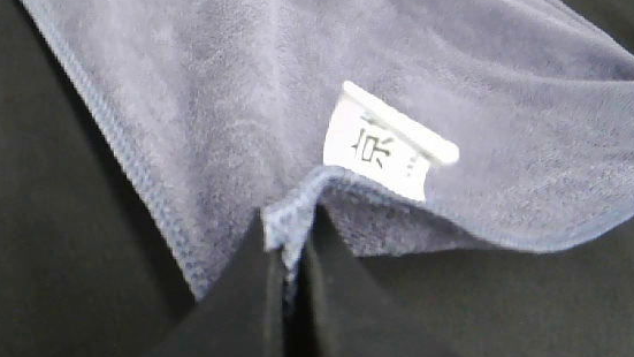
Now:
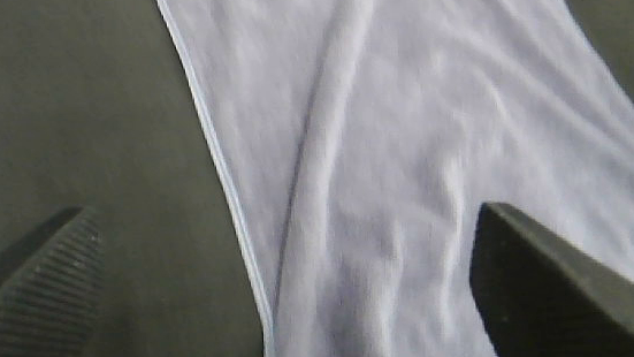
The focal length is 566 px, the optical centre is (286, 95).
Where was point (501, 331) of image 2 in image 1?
on the gripper
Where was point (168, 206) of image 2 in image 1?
[28, 222]
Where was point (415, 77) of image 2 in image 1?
[337, 18]
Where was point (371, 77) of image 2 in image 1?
[284, 24]
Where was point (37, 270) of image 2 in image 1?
on the gripper
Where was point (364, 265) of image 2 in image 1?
hidden
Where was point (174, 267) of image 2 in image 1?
[45, 306]
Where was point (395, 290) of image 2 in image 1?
hidden
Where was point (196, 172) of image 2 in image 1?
[65, 169]
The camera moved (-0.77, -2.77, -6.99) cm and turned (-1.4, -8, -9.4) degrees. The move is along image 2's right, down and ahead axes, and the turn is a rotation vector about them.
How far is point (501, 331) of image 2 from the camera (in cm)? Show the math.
In image 1: it moves with the camera, so can't triangulate
Estimated depth ~ 10.9 cm
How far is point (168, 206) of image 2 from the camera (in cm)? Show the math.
In image 1: (28, 222)
Lens distortion: small
Corrected for the turn = (28, 222) rotated by (1.4, 8, 9.4) degrees = (104, 166)
Shift in x = 104 - 168 = -64 px
Pixels from centre = 104 - 286 = -182 px
Depth = (focal length * move right - pixels from centre * move ahead) / shift = (566 * (-0.77) - (-182) * (-6.99)) / (-64) = (-435.82 - 1272.18) / (-64) = -1708 / (-64) = 26.7 cm
